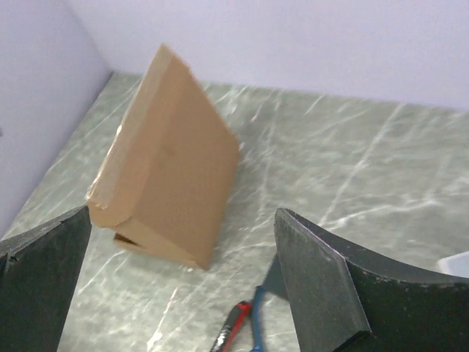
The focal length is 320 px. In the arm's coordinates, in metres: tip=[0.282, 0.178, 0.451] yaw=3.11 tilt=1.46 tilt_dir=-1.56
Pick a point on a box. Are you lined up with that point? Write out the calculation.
Box: at (160, 188)
Where the gripper would land, going straight down: (288, 333)
Gap right in the picture: about -0.128 m
Gap up in the picture: about 0.165 m
Picture right, in the arm's axes = (cos(yaw), sin(yaw)) = (cos(3.11), sin(3.11)) = (-1.000, 0.032)
Picture up, in the arm's axes = (-sin(yaw), cos(yaw)) = (-0.032, -1.000)
Move = gap right * picture right + gap up * picture up = -0.128 * (-1.000, 0.032) + 0.165 * (-0.032, -1.000) = (0.123, -0.169) m
Goal = tip + move = (0.282, 0.178) + (0.123, -0.169) = (0.405, 0.009) m
Distance to move = sqrt(0.123^2 + (-0.169)^2) = 0.209 m
Lined up (within 0.02 m)? 0.209 >= 0.02, so no
